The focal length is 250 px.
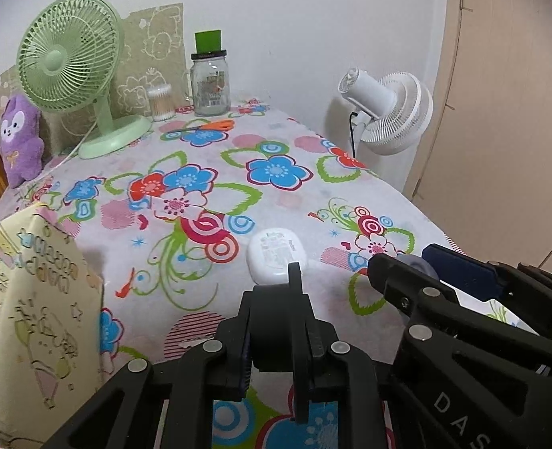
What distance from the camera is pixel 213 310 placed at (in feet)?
0.556

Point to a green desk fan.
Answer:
(69,55)

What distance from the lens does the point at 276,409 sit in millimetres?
119

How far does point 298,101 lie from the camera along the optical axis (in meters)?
0.693

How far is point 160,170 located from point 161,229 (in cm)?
12.6

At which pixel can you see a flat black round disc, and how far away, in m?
(275, 328), 0.086 m

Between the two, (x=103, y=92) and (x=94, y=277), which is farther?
(x=103, y=92)

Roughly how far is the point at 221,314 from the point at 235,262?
4.9cm

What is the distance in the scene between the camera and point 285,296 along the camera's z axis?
0.316 ft

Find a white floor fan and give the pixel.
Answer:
(390,112)

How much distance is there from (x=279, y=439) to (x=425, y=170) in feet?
4.256

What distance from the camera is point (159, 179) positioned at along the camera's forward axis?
11.58 inches

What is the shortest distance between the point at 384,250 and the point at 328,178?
122 millimetres

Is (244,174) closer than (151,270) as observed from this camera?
No

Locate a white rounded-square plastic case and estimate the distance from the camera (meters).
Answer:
[275, 254], 0.184 meters

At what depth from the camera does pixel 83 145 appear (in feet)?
1.213

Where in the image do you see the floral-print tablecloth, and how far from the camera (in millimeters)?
(231, 172), 302 millimeters

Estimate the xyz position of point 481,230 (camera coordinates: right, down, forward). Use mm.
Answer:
(921, 13, 817)

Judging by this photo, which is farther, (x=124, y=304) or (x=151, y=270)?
(x=151, y=270)

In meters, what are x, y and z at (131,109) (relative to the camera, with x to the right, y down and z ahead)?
(-0.352, -0.286, 0.482)

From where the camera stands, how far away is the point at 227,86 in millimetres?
449

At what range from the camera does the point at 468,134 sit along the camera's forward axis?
2.520 ft

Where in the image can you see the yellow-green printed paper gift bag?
(25, 316)
